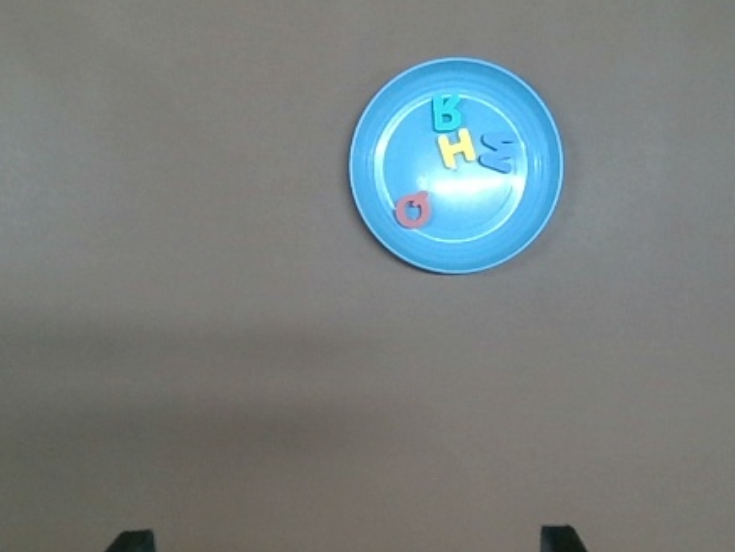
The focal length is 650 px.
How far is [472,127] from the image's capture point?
61.8 centimetres

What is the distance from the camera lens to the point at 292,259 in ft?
2.088

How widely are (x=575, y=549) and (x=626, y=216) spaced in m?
0.543

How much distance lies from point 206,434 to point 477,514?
0.281 metres

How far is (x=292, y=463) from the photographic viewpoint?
64.4cm

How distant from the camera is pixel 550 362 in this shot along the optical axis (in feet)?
2.060

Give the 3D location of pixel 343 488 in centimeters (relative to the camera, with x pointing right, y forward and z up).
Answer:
(-2.4, 64.3, -21.1)

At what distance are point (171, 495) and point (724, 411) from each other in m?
0.555

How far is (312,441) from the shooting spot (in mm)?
642

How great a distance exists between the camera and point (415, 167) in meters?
0.623

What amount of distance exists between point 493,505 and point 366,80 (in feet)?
1.419

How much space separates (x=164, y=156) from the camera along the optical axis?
2.096ft

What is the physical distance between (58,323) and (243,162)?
24.2 cm

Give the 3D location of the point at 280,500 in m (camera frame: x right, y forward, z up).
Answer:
(-0.086, 0.646, -0.224)

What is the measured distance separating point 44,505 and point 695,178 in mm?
718

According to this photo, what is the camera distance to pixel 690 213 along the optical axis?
0.616 meters

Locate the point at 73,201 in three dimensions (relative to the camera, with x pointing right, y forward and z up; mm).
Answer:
(-285, 645, 72)

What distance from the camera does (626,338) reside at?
2.046 feet
